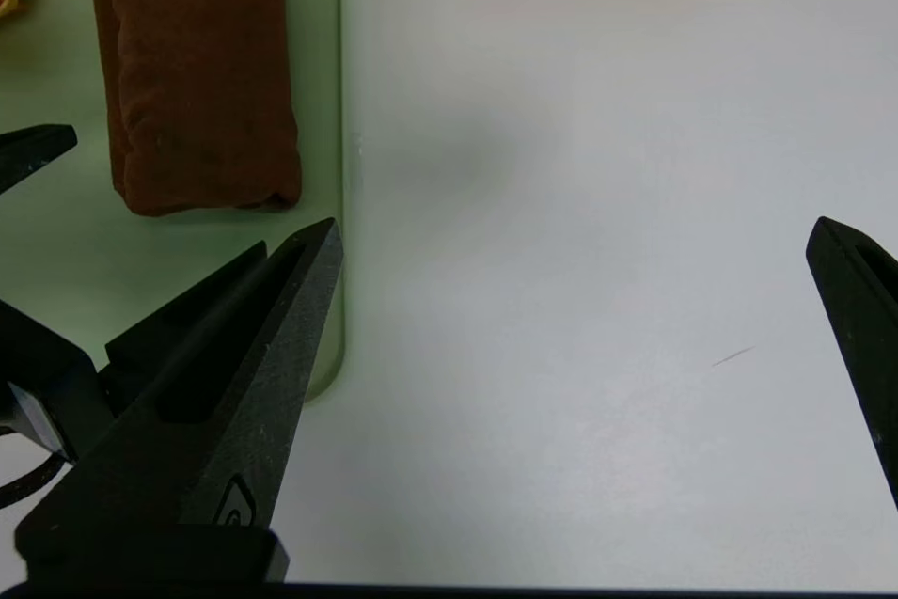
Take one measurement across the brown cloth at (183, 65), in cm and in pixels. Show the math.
Actual span ~ 8.4 cm
Edges: (103, 70), (286, 59)
Span in the image = sqrt((286 - 103)**2 + (70 - 59)**2) = 183 px
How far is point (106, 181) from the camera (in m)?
0.31
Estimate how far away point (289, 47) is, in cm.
31.3
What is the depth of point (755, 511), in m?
0.33
